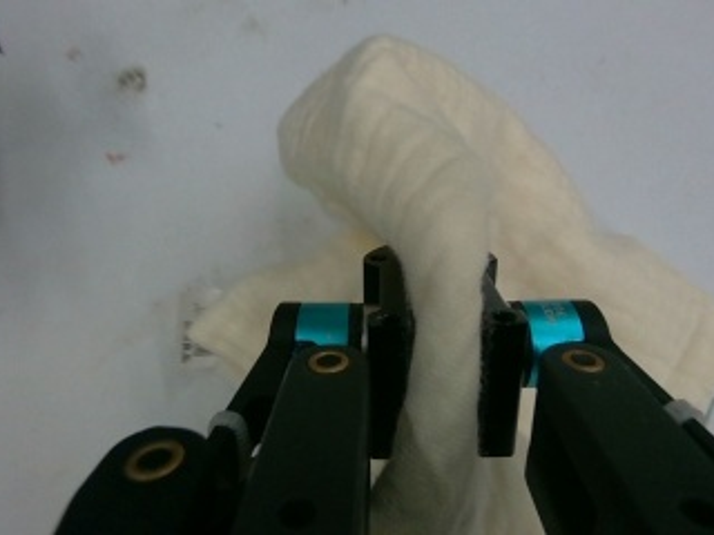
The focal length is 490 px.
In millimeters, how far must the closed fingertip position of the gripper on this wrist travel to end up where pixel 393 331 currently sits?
31

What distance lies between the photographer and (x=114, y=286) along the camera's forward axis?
0.684 ft

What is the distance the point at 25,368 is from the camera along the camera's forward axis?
7.78 inches

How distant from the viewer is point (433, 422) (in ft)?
0.267

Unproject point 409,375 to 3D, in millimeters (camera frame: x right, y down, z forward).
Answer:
(9, 19, 85)

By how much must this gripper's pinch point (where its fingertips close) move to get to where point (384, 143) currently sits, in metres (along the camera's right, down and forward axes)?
(-0.006, -0.038, 0.011)

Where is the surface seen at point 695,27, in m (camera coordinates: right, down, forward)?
(0.160, -0.114, 0.222)

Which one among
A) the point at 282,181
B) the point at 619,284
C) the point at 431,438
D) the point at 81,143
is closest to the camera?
the point at 431,438

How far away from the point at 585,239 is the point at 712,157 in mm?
72

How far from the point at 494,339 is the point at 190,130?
211 millimetres

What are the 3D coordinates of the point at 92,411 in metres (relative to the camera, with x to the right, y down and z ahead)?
(-0.099, 0.054, 0.184)

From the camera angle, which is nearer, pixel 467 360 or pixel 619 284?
pixel 467 360

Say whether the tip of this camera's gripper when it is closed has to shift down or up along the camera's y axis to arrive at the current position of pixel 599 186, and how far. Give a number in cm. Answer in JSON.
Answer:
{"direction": "up", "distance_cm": 3.9}

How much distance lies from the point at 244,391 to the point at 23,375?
0.170m

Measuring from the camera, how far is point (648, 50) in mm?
220

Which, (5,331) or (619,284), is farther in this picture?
(5,331)

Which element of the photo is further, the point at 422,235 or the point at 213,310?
the point at 213,310

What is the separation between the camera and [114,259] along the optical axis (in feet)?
0.706

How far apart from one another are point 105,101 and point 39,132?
0.126 ft

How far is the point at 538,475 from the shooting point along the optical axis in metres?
0.070

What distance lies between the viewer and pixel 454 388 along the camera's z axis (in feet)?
0.268

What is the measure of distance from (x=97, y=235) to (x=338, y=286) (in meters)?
0.119

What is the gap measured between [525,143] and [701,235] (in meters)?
0.074

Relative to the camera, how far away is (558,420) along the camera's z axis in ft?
0.206

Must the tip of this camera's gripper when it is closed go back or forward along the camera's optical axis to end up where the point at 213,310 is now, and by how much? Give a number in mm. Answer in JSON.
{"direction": "forward", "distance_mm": 72}

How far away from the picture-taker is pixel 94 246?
8.69 inches

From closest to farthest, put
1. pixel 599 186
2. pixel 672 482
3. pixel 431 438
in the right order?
pixel 672 482
pixel 431 438
pixel 599 186
